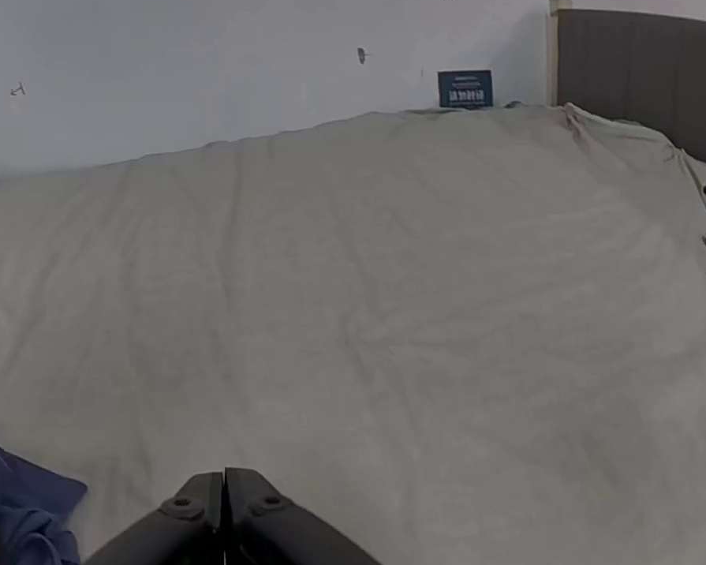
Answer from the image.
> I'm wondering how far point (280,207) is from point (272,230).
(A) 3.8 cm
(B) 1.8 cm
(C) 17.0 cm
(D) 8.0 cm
(D) 8.0 cm
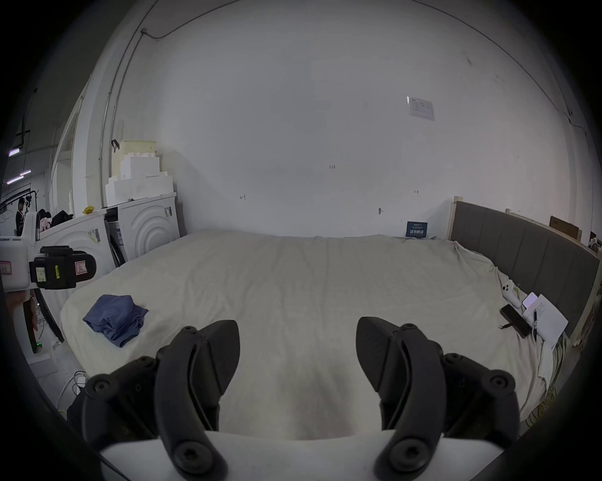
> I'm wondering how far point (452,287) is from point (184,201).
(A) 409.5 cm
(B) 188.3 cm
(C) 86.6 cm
(B) 188.3 cm
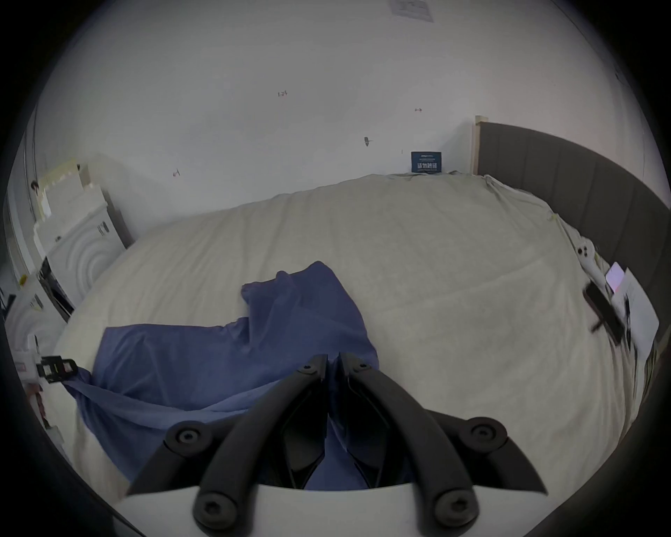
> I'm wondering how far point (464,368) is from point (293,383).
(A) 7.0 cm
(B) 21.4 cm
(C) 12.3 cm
(B) 21.4 cm
